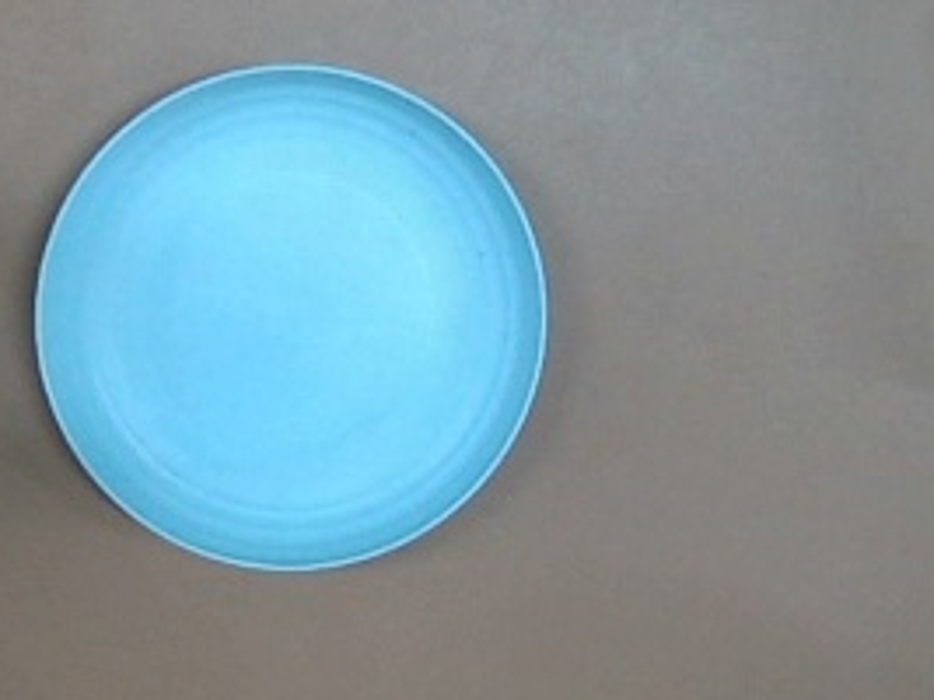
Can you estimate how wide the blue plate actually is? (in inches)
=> 7.9 inches.
